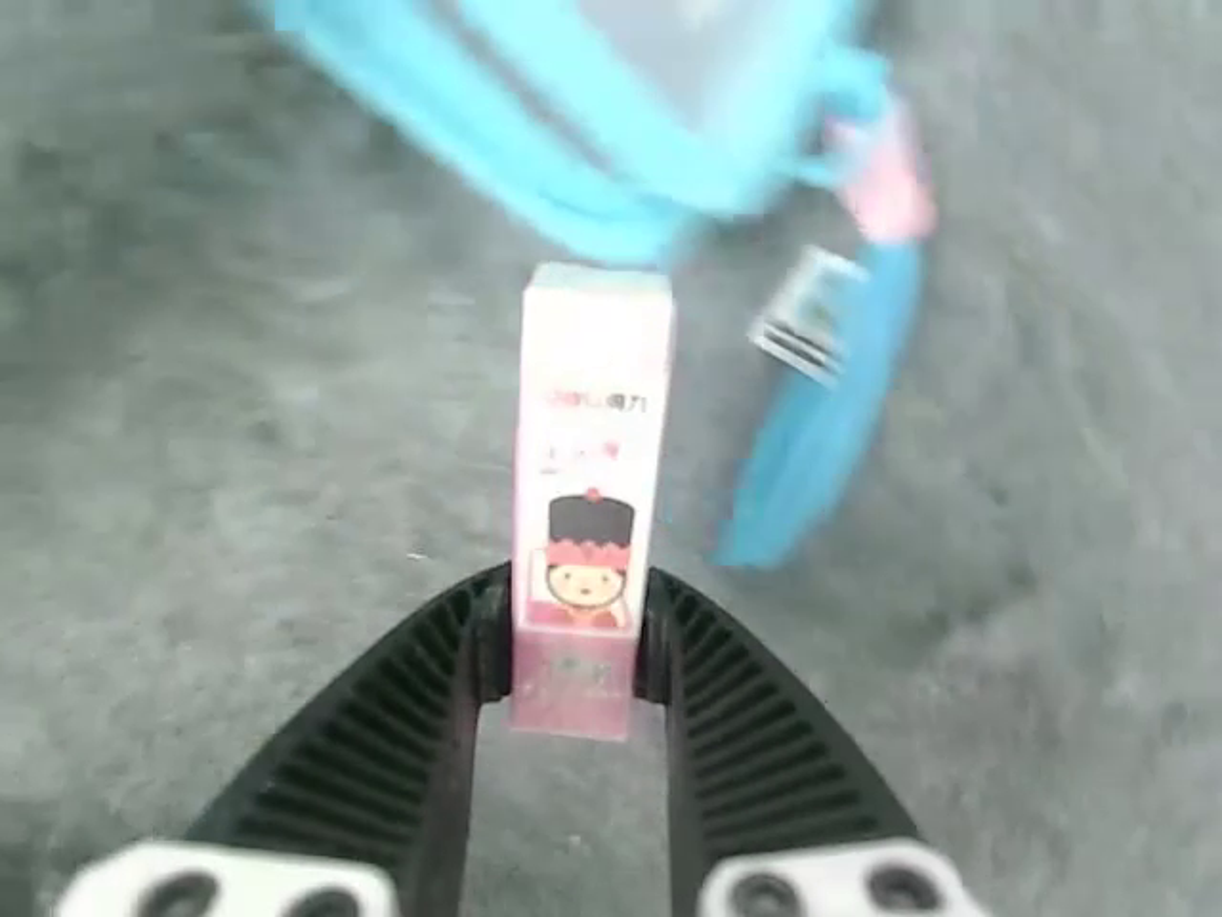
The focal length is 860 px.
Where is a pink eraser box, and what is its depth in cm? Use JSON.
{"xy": [590, 478], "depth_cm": 11.1}
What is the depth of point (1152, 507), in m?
0.243
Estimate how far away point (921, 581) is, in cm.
23.5
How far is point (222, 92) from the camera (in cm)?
19.9
